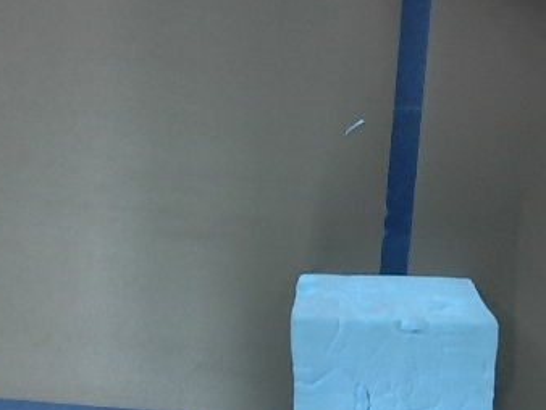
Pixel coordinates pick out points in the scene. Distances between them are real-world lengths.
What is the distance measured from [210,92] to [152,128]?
0.024 metres

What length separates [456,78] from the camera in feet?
0.837

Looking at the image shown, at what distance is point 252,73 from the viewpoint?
262 mm

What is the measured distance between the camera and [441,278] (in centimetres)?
26.2

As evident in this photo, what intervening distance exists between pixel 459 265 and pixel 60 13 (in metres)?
0.164

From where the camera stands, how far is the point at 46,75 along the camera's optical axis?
270 mm

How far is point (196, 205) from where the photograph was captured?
0.270m

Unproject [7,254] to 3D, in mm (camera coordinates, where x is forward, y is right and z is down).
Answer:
(279, -95, 18)

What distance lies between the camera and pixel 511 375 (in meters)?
0.265

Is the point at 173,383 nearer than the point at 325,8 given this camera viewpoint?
No

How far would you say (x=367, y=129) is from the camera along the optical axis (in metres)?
0.260

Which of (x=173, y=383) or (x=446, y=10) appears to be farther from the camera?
(x=173, y=383)

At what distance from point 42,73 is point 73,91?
0.039 feet

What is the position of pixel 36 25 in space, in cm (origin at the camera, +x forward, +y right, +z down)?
(26.8, -8.1, -6.2)

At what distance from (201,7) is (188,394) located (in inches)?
5.47

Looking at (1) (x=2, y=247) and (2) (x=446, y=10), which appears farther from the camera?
(1) (x=2, y=247)

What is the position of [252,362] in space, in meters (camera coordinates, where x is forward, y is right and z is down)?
(0.275, -0.007, 0.058)

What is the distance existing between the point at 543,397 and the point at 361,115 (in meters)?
0.123

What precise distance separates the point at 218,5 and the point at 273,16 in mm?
19

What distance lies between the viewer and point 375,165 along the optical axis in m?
0.262

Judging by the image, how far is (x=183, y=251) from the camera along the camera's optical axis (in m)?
0.273
